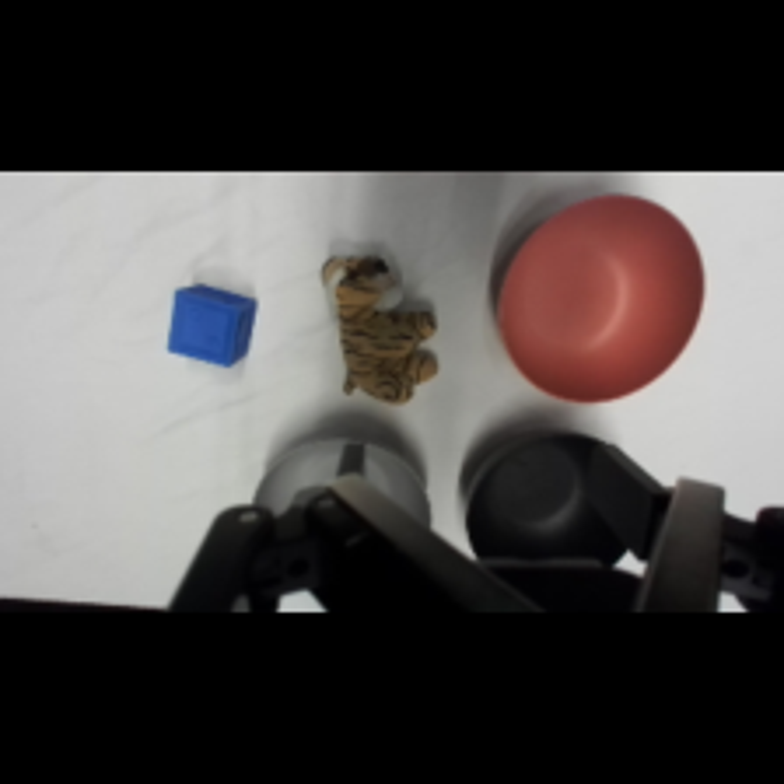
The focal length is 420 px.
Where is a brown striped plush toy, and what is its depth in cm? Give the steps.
Position in the image: (383, 355)
Edge pixels: (369, 259), (401, 402)
Apparent size = sqrt((401 - 369)**2 + (402 - 259)**2) = 147 px
Real size ~ 12.8 cm
Depth = focal length * real size / apparent size = 420 * 12.8 / 147 = 36.6 cm
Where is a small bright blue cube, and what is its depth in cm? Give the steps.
Position in the image: (211, 323)
Edge pixels: (203, 357), (219, 292)
Apparent size = sqrt((219 - 203)**2 + (357 - 292)**2) = 67 px
Real size ~ 5.9 cm
Depth = focal length * real size / apparent size = 420 * 5.9 / 67 = 37.0 cm
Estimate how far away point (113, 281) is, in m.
0.404
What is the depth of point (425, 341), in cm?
40.0
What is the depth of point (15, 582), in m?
0.493
